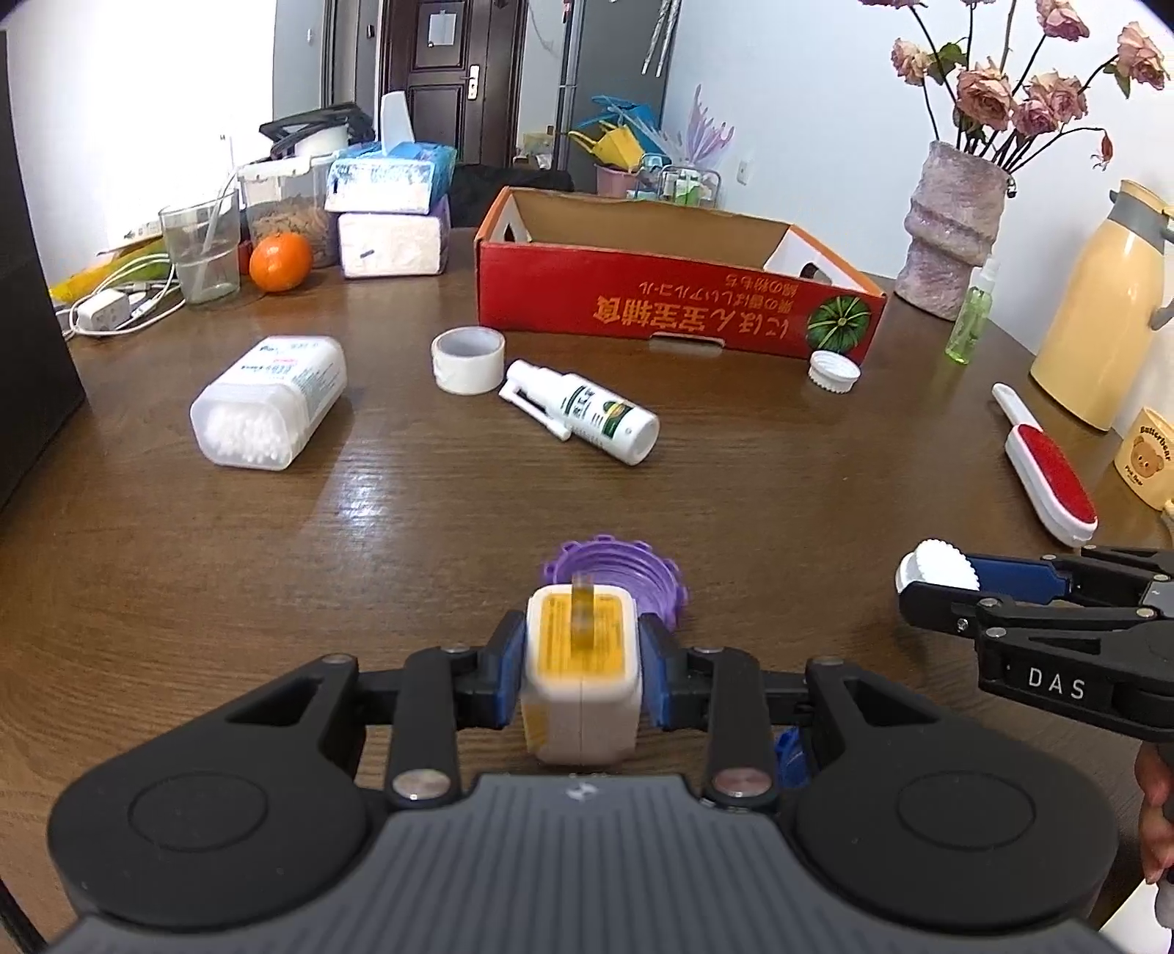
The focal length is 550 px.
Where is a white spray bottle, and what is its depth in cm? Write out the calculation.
Position in the image: (588, 415)
Edges: (565, 439), (593, 382)
Span in pixels = sqrt((593 - 565)^2 + (439 - 382)^2) = 64 px
Real span ≈ 3.4 cm
Depth = focal length * real span / span in pixels = 550 * 3.4 / 64 = 29.2 cm
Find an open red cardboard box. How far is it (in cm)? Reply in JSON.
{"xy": [661, 301], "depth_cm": 38.1}
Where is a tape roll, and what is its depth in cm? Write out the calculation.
Position in the image: (467, 358)
Edges: (431, 361), (504, 361)
Span in pixels = 504 - 431 = 73 px
Real span ≈ 4.4 cm
Depth = focal length * real span / span in pixels = 550 * 4.4 / 73 = 33.2 cm
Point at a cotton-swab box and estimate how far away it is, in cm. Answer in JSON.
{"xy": [268, 401], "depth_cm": 23.8}
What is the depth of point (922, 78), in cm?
45.7
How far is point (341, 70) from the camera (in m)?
2.65
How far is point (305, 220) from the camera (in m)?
0.45
